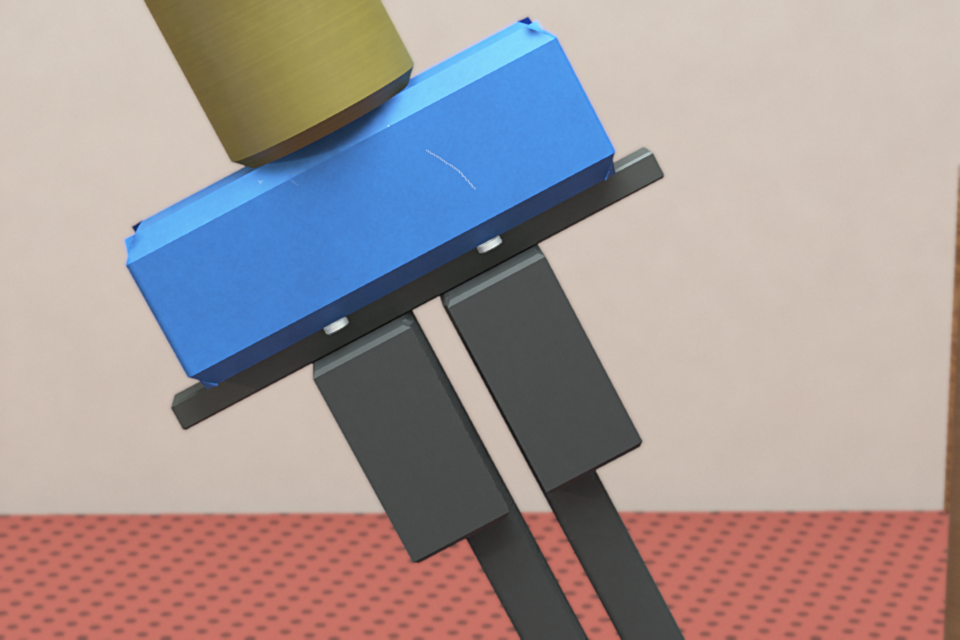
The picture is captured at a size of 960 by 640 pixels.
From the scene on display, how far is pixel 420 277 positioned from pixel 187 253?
0.153ft

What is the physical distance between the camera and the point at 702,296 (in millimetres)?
3153

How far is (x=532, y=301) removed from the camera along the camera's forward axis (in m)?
0.54

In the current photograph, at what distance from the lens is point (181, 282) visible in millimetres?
533

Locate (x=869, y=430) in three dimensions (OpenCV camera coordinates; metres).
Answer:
(0.453, 0.129, 3.200)

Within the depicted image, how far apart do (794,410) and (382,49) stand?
269.5cm

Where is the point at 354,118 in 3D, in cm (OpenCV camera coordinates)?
(-2.4, -3.9, 52.8)

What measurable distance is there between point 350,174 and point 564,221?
0.04 m

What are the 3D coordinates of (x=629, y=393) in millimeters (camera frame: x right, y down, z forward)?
(173, 85, 3189)

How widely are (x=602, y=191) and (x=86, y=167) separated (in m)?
2.62

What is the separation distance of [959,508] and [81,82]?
1831 millimetres

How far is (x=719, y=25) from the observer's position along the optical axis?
3.06 metres

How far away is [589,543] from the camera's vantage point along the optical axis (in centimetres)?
54.9

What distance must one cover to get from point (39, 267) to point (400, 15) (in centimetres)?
51.0

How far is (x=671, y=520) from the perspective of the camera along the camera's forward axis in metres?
3.21

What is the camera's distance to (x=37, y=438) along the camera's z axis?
321.4 cm

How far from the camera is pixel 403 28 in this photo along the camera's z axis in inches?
120.56

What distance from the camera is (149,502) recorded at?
323.7 centimetres
